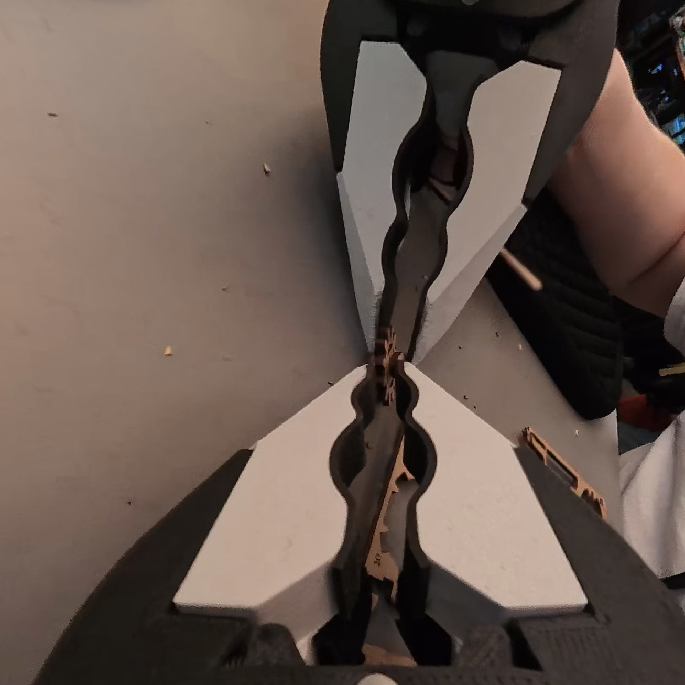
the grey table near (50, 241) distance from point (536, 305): 0.23 meters
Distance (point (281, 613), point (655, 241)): 0.37 meters
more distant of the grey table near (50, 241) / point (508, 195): point (508, 195)
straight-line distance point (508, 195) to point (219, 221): 0.09 meters
